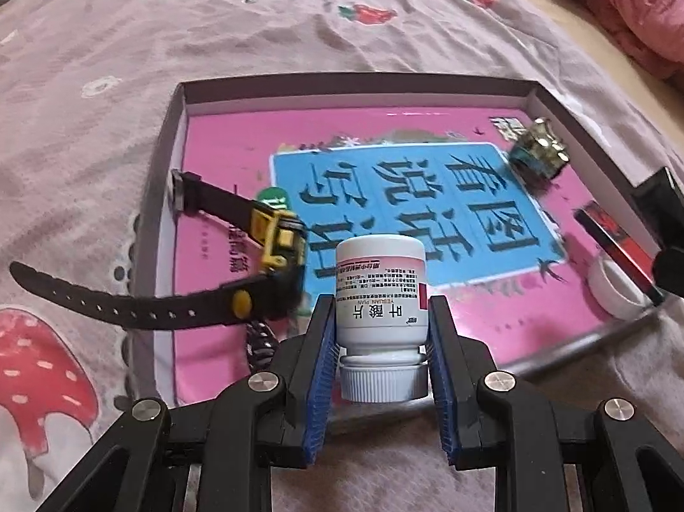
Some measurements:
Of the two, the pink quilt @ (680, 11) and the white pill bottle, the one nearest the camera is the white pill bottle.
